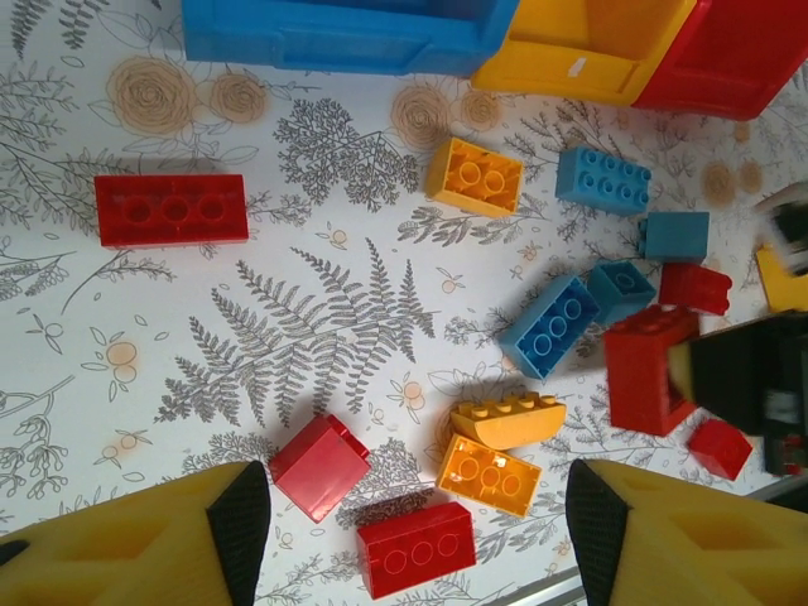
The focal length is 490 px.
Q: How far does the blue container near 362,37 sit to either side of the jaws, in inches?
A: Left 0.9 inches
Q: am I lined up on the yellow-orange lego near 470,177 to within 0.6 inches
A: No
Q: wrist view, fingers at the red block near 417,548, up or down?
A: Down
Q: What distance separates the red block near 417,548 from the camera, in inches?
A: 10.6 inches
